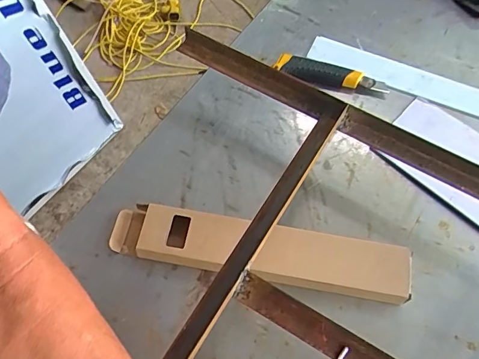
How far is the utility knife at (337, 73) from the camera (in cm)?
63.8
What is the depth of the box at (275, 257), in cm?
50.6
